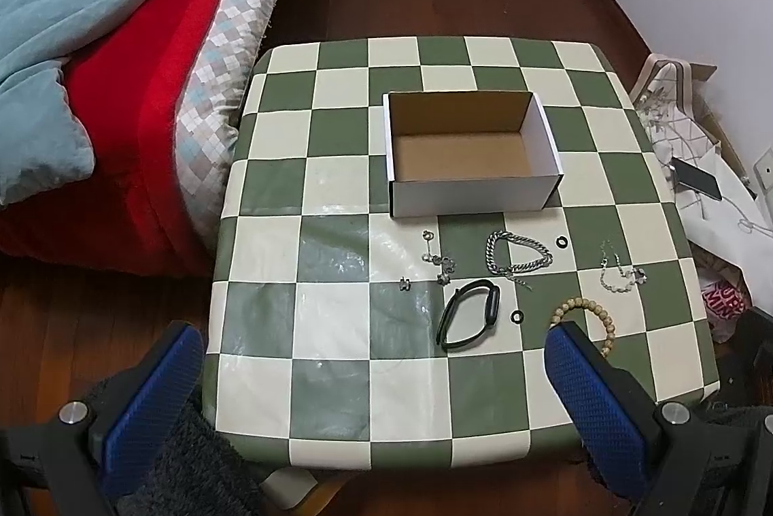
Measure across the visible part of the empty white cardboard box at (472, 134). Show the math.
True span ≈ 14.2 cm
Edges: (470, 91), (477, 214)
Span in the image = √((477 − 470)² + (214 − 91)²) = 123 px
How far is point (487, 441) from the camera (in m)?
0.334
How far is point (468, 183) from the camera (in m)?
0.403
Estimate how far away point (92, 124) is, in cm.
49.1
